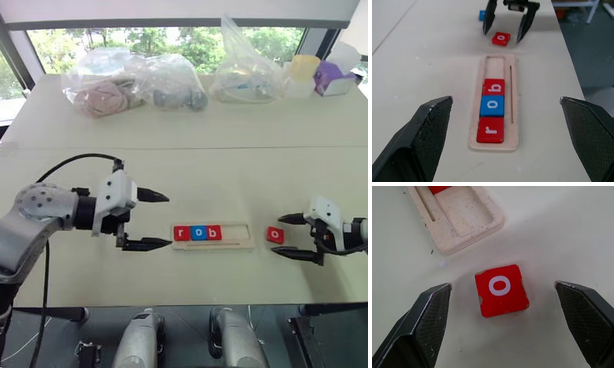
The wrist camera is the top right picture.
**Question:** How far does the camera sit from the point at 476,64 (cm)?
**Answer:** 26.7 centimetres.

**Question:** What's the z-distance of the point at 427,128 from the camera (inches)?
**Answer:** 2.7 inches.

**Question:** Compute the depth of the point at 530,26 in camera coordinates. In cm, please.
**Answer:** 28.5 centimetres.

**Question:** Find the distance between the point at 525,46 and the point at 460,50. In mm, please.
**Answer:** 120 millimetres.

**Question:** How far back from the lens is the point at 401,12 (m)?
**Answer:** 0.386 metres.

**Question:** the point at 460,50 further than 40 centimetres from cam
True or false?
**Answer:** False.

